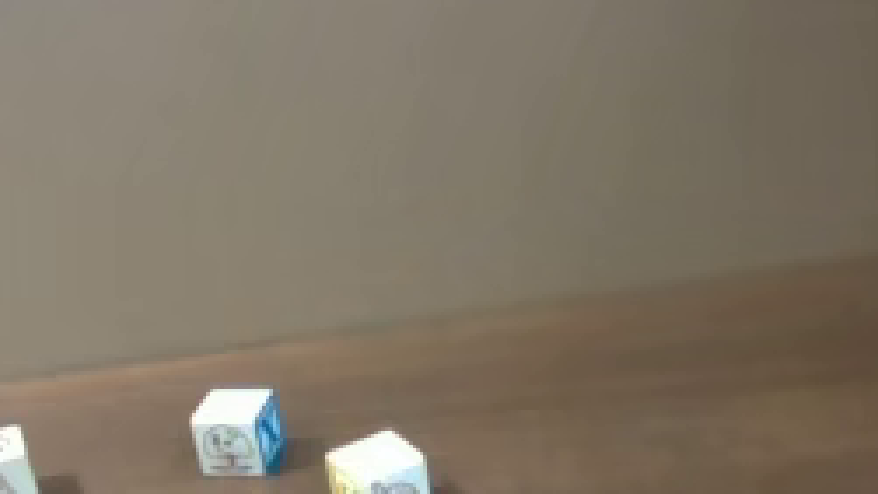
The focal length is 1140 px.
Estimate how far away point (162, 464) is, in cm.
53.6
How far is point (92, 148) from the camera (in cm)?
59.4
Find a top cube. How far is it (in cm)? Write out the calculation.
Location: (239, 415)
Opposite edges: (194, 432), (281, 432)
Apparent size = 281 − 194 = 87 px
Actual size ≈ 3.9 cm
Depth = focal length × actual size / apparent size = 1140 × 3.9 / 87 = 51.1 cm
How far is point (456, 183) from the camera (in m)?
0.612
